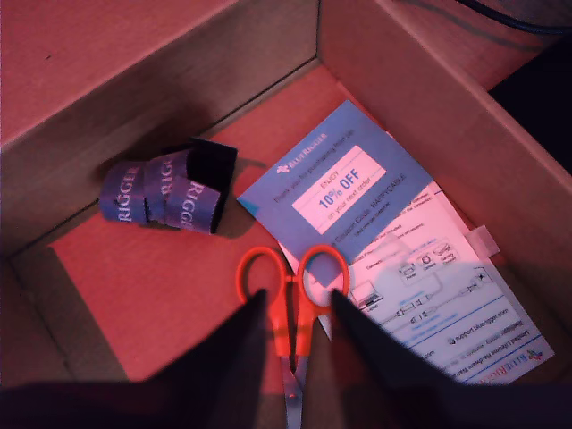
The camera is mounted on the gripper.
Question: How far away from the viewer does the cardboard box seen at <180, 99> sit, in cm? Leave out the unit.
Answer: 18.9

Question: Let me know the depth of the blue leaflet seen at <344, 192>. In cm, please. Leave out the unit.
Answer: 20.7

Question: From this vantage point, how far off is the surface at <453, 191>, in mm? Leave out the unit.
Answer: 200

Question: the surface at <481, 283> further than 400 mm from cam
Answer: Nope

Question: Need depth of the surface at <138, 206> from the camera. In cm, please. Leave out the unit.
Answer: 17.9

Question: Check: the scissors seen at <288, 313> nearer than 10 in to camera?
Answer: Yep

